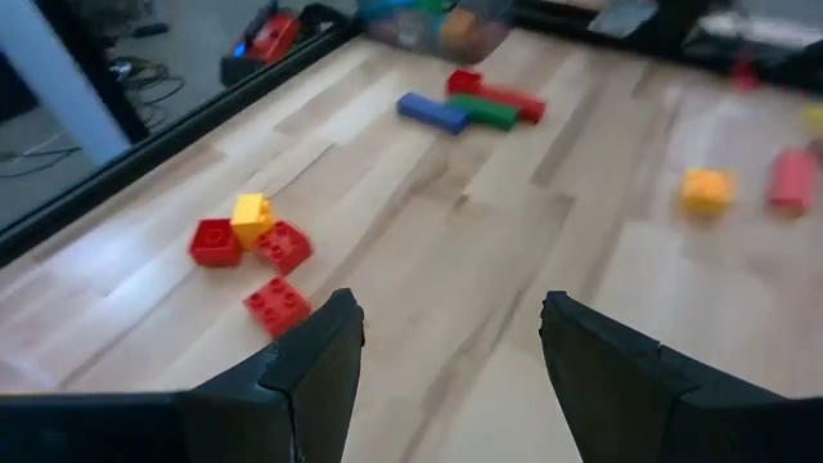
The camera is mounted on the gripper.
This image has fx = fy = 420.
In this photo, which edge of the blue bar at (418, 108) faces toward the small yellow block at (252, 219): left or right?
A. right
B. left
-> B
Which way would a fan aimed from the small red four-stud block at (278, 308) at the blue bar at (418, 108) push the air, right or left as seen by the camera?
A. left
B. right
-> B
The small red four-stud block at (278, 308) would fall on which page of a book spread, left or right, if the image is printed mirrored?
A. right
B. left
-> A
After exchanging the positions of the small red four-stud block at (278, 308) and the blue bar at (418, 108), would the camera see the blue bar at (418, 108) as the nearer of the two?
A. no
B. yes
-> B
